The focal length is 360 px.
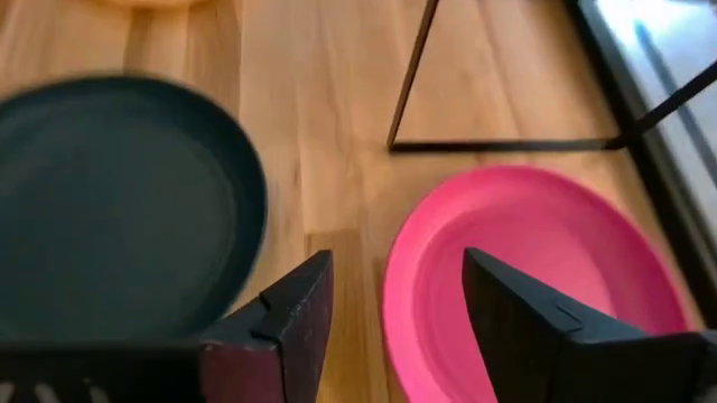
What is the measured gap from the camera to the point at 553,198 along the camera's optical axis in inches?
10.23

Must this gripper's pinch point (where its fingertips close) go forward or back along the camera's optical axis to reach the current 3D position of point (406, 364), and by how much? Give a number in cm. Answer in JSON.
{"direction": "forward", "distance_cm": 9.9}

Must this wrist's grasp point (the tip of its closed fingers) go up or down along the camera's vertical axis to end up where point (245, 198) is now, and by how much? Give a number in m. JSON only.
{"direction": "up", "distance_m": 0.021}

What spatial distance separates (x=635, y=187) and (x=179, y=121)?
35.4cm

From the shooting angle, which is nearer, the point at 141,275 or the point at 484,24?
the point at 141,275

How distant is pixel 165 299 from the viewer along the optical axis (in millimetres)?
208

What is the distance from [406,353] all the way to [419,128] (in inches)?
6.60

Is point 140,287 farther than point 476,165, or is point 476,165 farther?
point 476,165

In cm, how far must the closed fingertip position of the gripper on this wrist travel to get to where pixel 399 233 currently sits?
12.0

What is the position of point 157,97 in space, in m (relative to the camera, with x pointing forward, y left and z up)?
(0.246, 0.142, 0.071)

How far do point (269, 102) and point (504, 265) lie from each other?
238mm

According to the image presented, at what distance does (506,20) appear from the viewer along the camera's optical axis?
352 mm

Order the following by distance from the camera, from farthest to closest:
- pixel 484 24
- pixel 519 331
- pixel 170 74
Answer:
1. pixel 484 24
2. pixel 170 74
3. pixel 519 331

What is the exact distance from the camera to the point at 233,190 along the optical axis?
0.236m

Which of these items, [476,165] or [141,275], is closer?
[141,275]

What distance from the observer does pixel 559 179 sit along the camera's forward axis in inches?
10.17

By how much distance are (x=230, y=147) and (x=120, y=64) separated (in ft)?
0.413

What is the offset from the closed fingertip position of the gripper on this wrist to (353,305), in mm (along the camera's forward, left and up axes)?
(122, 18, -47)

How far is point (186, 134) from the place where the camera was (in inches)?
9.76

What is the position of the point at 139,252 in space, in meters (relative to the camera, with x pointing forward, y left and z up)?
(0.219, 0.138, -0.030)

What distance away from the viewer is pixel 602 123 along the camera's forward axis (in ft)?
1.039

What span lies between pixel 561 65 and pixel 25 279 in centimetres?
43.5

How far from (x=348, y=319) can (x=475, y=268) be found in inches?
5.93

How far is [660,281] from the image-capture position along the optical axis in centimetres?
23.6

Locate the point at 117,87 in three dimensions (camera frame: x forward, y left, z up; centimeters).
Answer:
(24.2, 16.7, 7.7)

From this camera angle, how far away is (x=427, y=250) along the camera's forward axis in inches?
9.50

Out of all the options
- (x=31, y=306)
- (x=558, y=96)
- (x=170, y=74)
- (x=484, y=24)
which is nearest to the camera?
(x=31, y=306)
